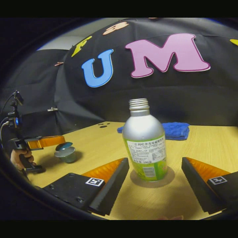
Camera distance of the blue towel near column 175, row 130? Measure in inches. about 13.1 inches
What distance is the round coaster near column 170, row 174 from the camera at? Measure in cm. about 15.7 centimetres
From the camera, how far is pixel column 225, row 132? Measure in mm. about 217 millimetres
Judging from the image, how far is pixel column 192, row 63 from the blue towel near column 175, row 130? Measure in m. about 0.336 metres
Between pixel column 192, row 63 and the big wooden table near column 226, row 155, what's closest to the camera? the big wooden table near column 226, row 155
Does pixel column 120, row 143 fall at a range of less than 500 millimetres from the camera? yes
